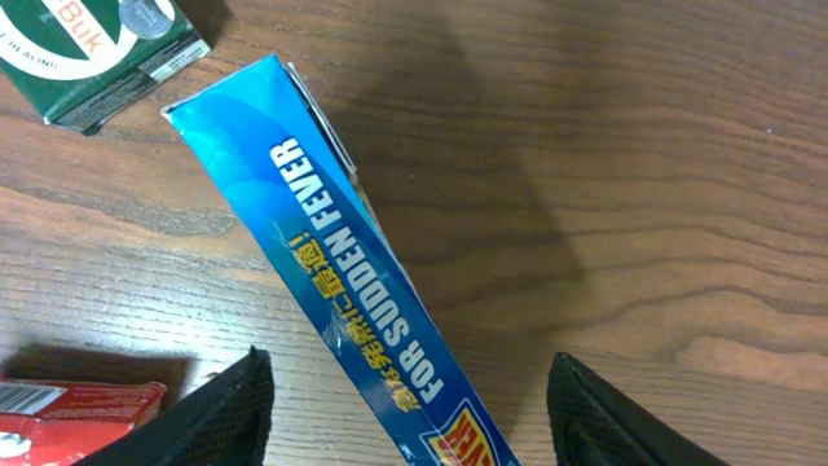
(1) Can you tell me the distance from the gripper's fingers to the red packet in centimetres? Just the number.
Solution: 13.7
